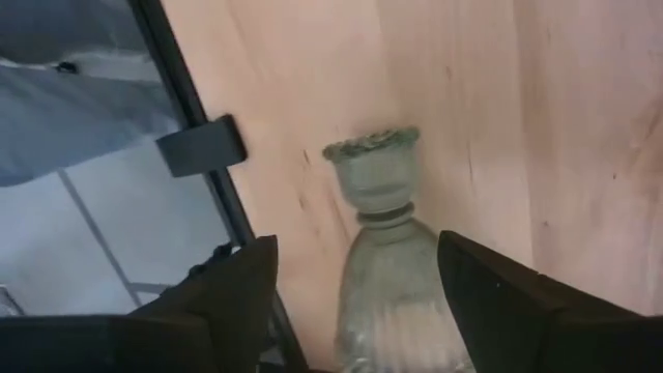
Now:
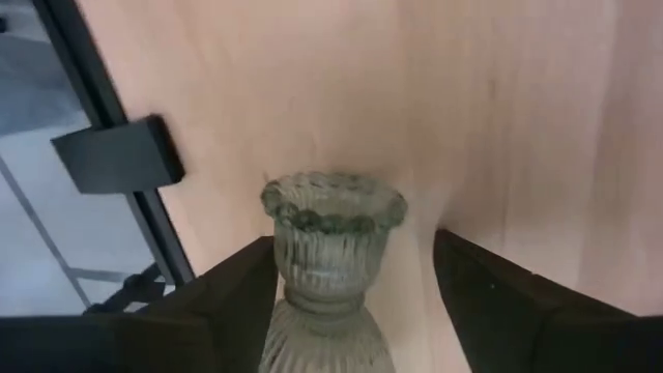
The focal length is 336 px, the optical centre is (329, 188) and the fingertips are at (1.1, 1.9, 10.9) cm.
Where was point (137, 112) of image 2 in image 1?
[214, 114]
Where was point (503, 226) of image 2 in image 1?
[471, 168]
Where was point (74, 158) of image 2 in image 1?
[170, 151]
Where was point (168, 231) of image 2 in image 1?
[235, 201]
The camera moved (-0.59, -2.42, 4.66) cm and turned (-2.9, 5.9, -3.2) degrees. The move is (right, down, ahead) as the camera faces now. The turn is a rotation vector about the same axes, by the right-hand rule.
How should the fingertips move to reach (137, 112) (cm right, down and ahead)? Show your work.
In image 1: (214, 114)
Lens distortion: small
With the camera's turn undone = (214, 114) rotated by (2.9, -5.9, 3.2) degrees = (177, 85)
Disparity in x = 177 - 137 = 40 px
Pixels from centre = 177 - 329 = -152 px
Depth = (focal length * move right - pixels from centre * move ahead) / disparity = (336 * (-0.59) - (-152) * 4.66) / 40 = (-198.24 - (-708.32)) / 40 = 510.08 / 40 = 12.8 cm
Right of the camera = (x - centre x) * depth / focal length = (137 - 329) * 12.8 / 336 = -7.3 cm
Down from the camera = (y - centre y) * depth / focal length = (112 - 188) * 12.8 / 336 = -2.9 cm
Offset = (right, down, depth) - fingertips = (-7.3, -2.9, 12.8) - (1.1, 1.9, 10.9) = (-8.4, -4.8, 1.9) cm
Between the fingers? no
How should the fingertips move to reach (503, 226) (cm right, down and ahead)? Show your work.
In image 1: (471, 168)
Lens distortion: small
With the camera's turn undone = (471, 168) rotated by (2.9, -5.9, 3.2) degrees = (434, 159)
Disparity in x = 434 - 503 = -69 px
Pixels from centre = 434 - 329 = 105 px
Depth = (focal length * move right - pixels from centre * move ahead) / disparity = (336 * (-0.59) - 105 * 4.66) / (-69) = (-198.24 - 489.3) / (-69) = -687.54 / (-69) = 10.0 cm
Right of the camera = (x - centre x) * depth / focal length = (503 - 329) * 10.0 / 336 = 5.2 cm
Down from the camera = (y - centre y) * depth / focal length = (226 - 188) * 10.0 / 336 = 1.1 cm
Offset = (right, down, depth) - fingertips = (5.2, 1.1, 10.0) - (1.1, 1.9, 10.9) = (4.1, -0.8, -0.9) cm
Between the fingers? maybe
